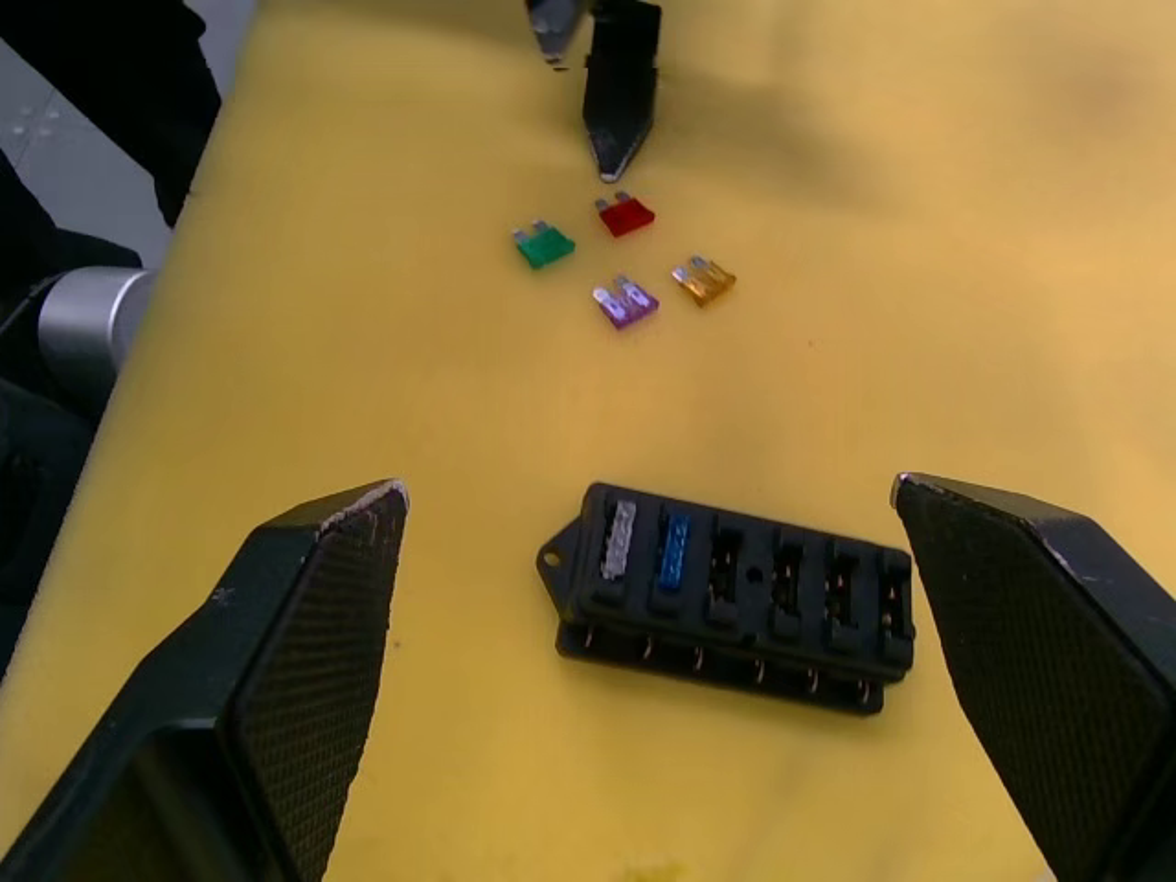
| d(the red fuse @ (x=627, y=215), the blue fuse @ (x=680, y=524)) | 5 inches. |
| distance from camera to the green fuse @ (x=544, y=243) | 10 inches. |
| the purple fuse @ (x=627, y=302) depth from viewpoint | 10 inches. |
| depth of the blue fuse @ (x=680, y=524) | 8 inches. |
